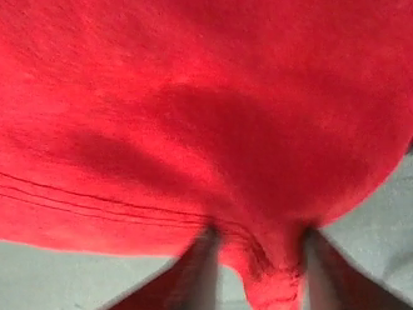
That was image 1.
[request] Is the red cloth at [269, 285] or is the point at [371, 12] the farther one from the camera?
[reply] red cloth at [269, 285]
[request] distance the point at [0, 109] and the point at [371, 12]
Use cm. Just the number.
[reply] 8.6
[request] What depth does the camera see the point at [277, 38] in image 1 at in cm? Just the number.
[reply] 10.2
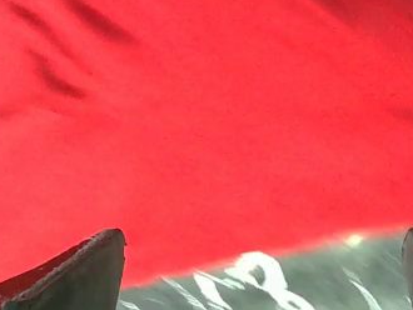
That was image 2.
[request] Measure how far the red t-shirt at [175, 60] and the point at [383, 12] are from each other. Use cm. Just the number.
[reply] 10.4
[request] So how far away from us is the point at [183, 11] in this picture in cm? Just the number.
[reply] 24.0
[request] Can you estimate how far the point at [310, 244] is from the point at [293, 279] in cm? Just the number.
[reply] 3.2
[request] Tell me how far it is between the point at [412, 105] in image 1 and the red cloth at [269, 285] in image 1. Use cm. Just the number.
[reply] 7.0
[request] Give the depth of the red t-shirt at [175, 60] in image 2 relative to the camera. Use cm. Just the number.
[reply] 25.2
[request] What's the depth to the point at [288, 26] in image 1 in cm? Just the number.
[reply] 9.9
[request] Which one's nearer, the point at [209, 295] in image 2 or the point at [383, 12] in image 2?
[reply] point at [383, 12] in image 2
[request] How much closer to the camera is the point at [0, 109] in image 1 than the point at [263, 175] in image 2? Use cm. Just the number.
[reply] 13.7
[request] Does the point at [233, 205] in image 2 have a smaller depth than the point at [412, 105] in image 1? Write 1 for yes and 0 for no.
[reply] 0
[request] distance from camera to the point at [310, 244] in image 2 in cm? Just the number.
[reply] 27.0
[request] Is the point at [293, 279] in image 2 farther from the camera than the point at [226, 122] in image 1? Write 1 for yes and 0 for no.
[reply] 1
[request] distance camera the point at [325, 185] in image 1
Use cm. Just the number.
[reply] 11.9
